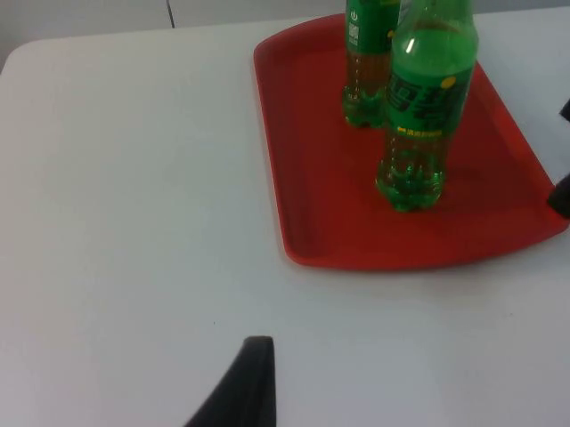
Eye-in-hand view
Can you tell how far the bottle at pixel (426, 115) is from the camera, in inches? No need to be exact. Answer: 16 in
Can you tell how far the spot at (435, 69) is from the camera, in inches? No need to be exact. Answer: 15 in
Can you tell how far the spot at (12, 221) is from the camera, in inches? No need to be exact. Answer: 20 in
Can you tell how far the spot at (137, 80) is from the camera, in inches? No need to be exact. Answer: 26 in
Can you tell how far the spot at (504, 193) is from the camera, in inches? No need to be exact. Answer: 20 in
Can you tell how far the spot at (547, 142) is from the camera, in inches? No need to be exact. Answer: 22 in
